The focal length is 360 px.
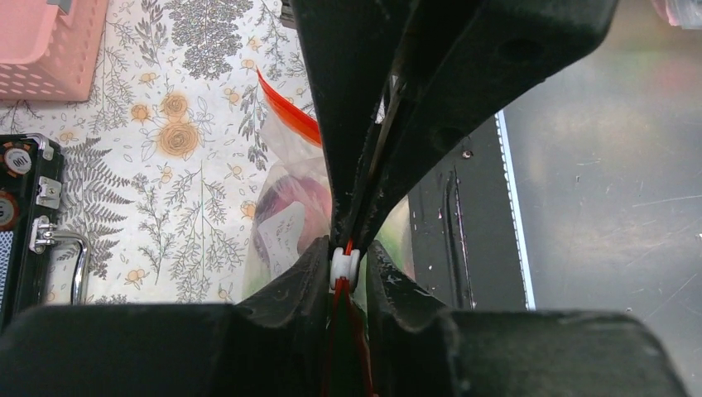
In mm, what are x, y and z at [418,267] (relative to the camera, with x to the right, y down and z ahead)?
(69, 69, 375)

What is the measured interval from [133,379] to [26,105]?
517 mm

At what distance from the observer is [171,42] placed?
0.423 meters

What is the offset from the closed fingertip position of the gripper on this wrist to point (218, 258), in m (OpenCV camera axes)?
(-0.136, 0.039, 0.217)

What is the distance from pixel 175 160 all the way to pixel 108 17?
207 millimetres

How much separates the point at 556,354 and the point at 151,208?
16.30 inches

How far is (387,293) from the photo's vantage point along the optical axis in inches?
3.47

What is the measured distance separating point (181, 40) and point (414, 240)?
363 mm

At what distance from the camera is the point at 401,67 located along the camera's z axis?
2.98 inches

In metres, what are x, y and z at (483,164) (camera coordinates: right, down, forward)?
(0.148, -0.043, 0.404)

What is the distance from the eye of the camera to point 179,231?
37.1 centimetres

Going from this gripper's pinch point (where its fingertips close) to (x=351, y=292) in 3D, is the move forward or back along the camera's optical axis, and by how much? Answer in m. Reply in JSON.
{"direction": "back", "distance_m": 0.023}

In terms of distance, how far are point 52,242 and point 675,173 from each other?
67.4 centimetres

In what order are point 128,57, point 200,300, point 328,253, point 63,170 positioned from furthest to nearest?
point 128,57 > point 63,170 > point 200,300 > point 328,253

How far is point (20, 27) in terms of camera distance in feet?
1.348

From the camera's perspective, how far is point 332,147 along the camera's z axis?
0.314 feet

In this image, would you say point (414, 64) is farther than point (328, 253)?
No

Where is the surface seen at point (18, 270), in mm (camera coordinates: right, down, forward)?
(-302, 61, 318)

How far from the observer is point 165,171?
38.5 cm

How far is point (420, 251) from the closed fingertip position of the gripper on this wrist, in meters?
0.244

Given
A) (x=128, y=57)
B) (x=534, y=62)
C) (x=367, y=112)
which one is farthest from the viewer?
(x=128, y=57)

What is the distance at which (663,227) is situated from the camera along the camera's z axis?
15.70 inches

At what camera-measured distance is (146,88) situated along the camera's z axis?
16.04 inches

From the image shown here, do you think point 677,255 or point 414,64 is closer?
point 414,64

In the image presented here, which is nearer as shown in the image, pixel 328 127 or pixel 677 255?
pixel 328 127

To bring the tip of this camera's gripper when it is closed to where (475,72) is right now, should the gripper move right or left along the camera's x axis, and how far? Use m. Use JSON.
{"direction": "right", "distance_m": 0.025}

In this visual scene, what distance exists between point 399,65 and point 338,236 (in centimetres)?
6.8
